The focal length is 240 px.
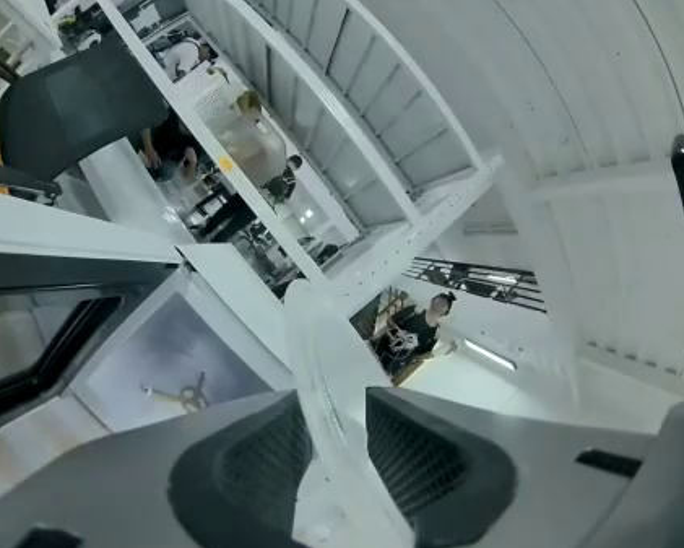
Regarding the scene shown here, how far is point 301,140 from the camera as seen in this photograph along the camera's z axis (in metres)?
1.258

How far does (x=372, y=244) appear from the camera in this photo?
1.043 m

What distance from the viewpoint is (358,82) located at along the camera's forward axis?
1128mm

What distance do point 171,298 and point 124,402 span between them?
0.571 ft

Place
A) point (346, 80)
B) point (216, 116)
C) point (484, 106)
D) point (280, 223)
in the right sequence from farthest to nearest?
point (484, 106)
point (346, 80)
point (216, 116)
point (280, 223)

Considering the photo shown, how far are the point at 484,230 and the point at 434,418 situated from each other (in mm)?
4797

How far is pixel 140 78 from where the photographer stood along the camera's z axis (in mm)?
464

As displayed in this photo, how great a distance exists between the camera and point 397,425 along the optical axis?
88mm

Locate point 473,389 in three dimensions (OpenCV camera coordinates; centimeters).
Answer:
(234.6, 205.6, 385.3)

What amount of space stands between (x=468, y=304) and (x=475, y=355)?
1101 millimetres

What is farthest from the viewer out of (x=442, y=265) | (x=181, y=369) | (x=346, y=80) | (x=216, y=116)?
(x=442, y=265)

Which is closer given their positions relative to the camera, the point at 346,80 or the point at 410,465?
the point at 410,465

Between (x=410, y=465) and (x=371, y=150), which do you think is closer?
(x=410, y=465)

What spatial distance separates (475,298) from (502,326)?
0.649 metres

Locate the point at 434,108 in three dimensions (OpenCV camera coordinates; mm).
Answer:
(388, -688, 870)

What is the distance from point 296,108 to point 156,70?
61.7 centimetres

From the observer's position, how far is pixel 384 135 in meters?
1.329

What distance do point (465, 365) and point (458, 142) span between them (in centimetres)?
457.6

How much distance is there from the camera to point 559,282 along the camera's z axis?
1.903 m

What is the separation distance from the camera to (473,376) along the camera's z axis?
404.6 centimetres

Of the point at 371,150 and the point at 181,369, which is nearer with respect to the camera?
the point at 181,369

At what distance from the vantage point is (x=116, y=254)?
4.23 inches

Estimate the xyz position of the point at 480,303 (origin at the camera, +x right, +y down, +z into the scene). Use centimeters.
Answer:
(234.7, 50.0, 385.4)
